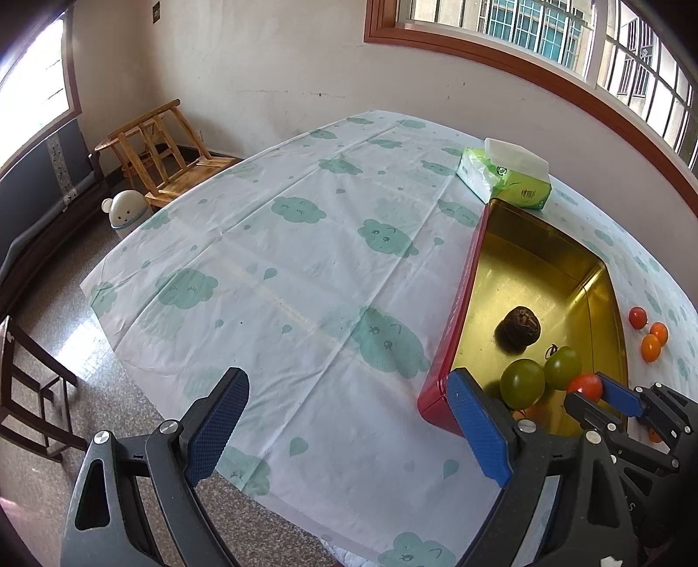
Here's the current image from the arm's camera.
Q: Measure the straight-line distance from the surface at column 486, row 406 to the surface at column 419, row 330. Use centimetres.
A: 13
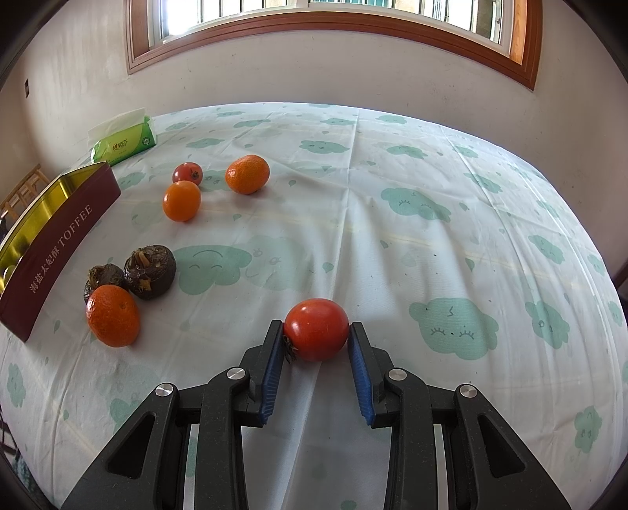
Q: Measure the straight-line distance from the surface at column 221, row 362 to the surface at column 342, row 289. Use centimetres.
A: 8
